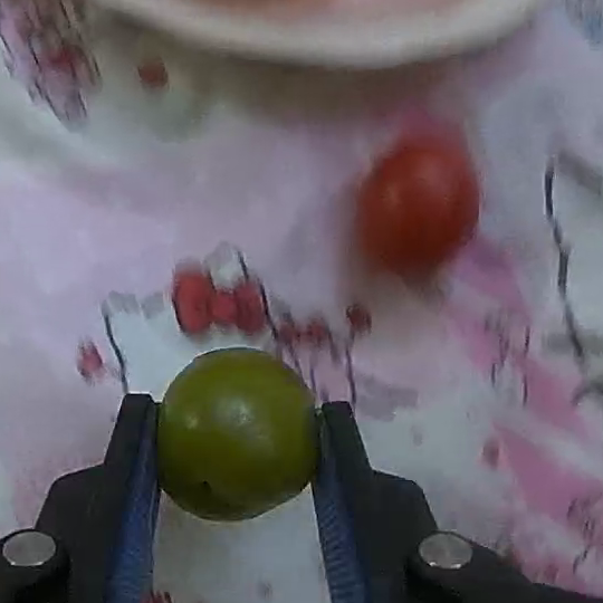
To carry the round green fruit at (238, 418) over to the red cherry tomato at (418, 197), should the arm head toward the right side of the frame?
Yes.
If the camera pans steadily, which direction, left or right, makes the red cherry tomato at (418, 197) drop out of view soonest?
Left.
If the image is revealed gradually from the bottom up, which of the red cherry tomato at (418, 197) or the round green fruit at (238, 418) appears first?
The round green fruit.
